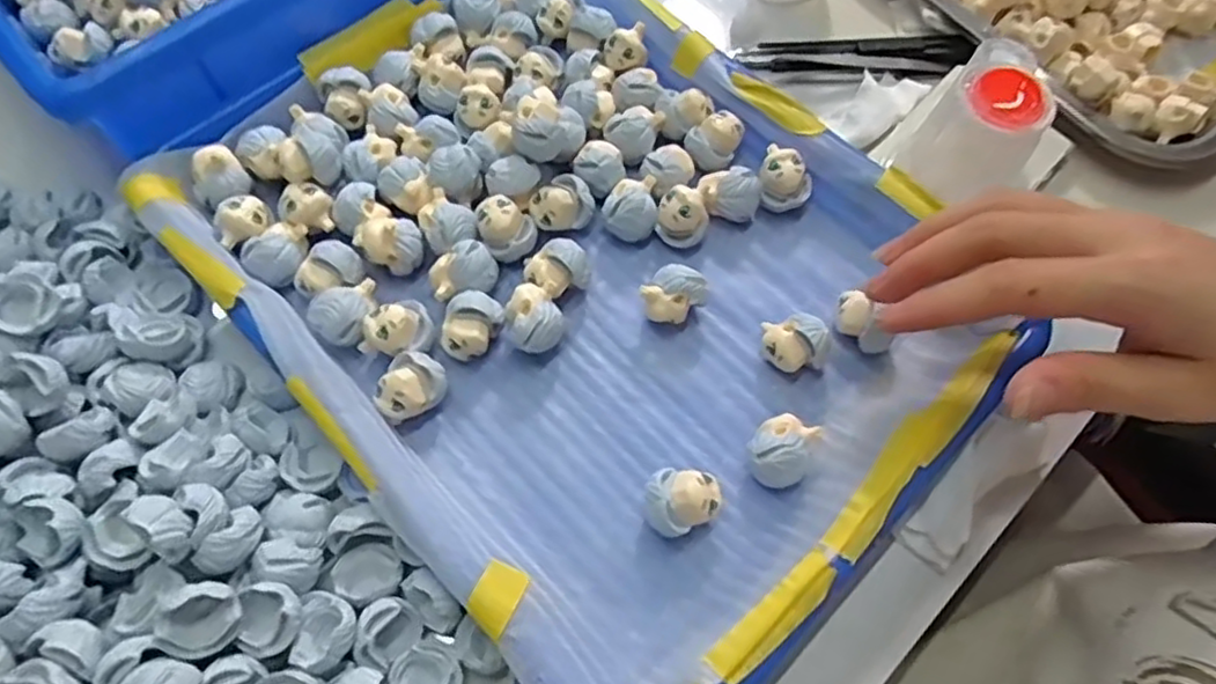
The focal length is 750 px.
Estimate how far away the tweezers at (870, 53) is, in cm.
39.6
